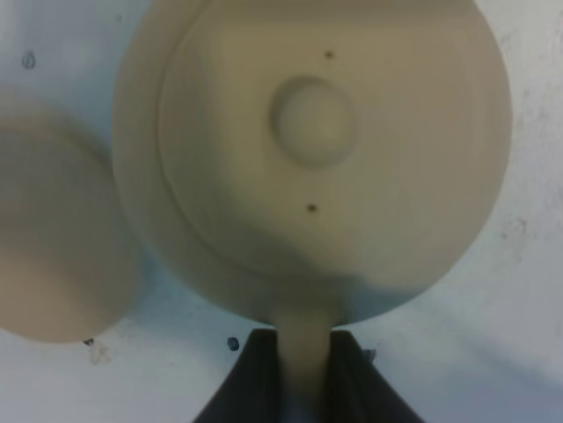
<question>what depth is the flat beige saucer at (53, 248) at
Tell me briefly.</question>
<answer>Approximately 24.0 centimetres.</answer>
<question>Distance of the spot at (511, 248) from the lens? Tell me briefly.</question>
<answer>It's roughly 22.2 centimetres from the lens.</answer>
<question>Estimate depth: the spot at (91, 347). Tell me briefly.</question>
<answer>About 27.6 centimetres from the camera.</answer>
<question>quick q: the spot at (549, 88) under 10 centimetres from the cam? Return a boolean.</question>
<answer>false</answer>
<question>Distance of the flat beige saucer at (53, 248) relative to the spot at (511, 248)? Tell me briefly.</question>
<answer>Roughly 19.7 centimetres in a straight line.</answer>
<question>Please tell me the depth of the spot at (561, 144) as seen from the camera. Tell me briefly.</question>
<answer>It's about 20.4 centimetres away.</answer>
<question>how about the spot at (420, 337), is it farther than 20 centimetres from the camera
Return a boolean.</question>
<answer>true</answer>
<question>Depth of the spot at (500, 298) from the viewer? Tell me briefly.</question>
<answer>I'd estimate 23.1 centimetres.</answer>
